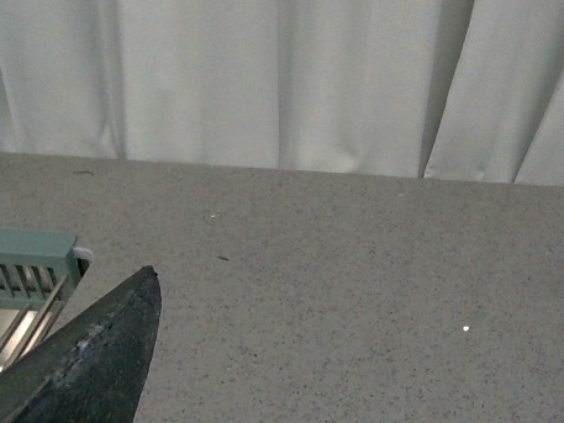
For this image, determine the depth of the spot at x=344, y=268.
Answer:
Roughly 51.0 cm.
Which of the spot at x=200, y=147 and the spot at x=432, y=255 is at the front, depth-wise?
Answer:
The spot at x=432, y=255.
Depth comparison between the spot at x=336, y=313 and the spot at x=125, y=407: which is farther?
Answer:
The spot at x=336, y=313.
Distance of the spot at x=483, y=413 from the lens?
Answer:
Roughly 37.9 cm.
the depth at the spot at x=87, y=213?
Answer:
Roughly 58.1 cm.
